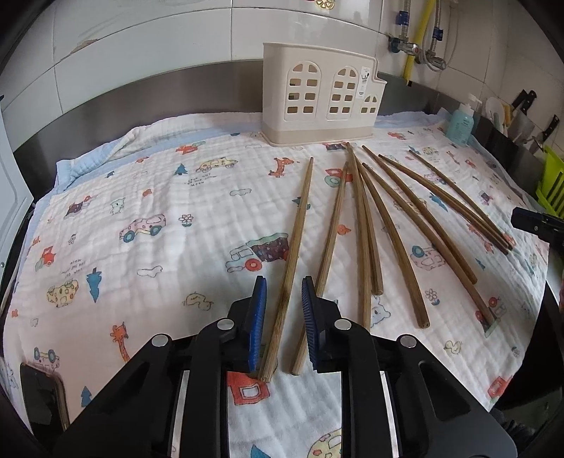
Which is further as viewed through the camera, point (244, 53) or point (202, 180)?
point (244, 53)

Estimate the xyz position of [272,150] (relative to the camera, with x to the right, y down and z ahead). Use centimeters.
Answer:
(-1.6, -10.0, 27.0)

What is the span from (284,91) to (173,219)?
0.631 feet

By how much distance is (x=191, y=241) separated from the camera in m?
0.17

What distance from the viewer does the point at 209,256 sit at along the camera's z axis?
157 millimetres

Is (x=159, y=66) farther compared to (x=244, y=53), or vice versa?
(x=244, y=53)

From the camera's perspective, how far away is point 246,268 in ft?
0.50

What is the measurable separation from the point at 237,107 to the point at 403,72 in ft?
1.52

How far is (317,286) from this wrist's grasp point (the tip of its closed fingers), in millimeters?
27

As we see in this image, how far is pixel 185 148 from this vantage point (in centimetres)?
27.0

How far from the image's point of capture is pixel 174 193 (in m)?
0.20

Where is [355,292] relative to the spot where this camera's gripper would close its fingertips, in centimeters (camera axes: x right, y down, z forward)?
(5.0, 1.1, 1.3)

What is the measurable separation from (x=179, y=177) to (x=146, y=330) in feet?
0.56

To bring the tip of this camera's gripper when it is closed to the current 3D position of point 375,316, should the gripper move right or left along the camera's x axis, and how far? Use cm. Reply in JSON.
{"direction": "right", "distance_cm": 6.3}

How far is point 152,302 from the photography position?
126 millimetres

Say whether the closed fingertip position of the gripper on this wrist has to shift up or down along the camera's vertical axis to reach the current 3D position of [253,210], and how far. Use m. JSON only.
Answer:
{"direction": "up", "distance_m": 0.050}

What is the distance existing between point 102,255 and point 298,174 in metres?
0.22

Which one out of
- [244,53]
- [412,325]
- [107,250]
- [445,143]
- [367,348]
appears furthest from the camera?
[445,143]

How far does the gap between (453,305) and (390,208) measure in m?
0.12

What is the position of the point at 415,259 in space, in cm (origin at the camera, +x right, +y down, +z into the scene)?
(11.5, 2.7, 16.5)

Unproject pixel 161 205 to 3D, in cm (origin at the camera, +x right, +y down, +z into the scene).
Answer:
(-12.2, -2.3, 19.1)

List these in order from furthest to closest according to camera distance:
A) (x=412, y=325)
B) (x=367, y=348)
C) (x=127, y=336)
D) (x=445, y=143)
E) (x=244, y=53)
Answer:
(x=445, y=143) → (x=244, y=53) → (x=412, y=325) → (x=127, y=336) → (x=367, y=348)

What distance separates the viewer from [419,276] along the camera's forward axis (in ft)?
0.50

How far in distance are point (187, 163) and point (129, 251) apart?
13.5cm

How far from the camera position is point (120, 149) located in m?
0.26

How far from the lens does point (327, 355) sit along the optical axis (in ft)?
0.21

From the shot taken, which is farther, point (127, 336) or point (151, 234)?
point (151, 234)
